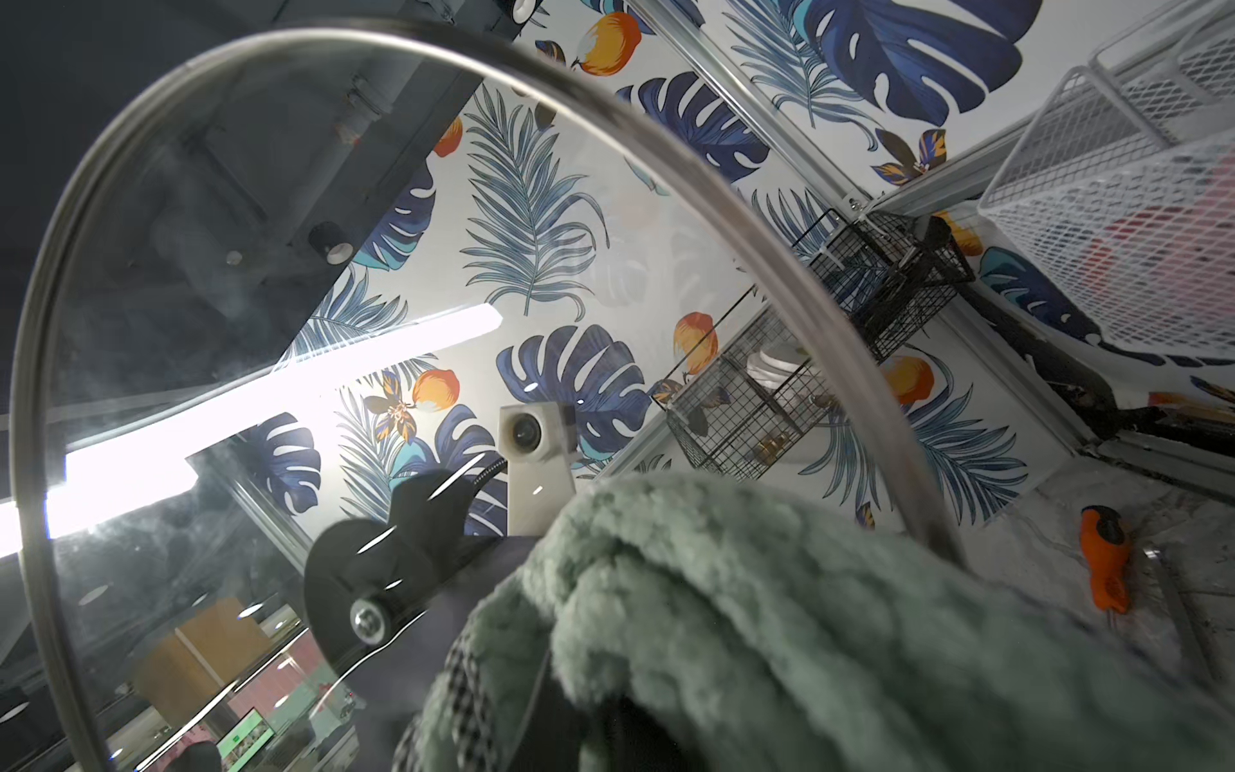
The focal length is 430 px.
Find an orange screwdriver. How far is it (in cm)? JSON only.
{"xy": [1104, 540], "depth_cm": 45.3}
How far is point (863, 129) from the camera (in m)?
0.484
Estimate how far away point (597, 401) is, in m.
0.731
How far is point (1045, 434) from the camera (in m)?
0.610
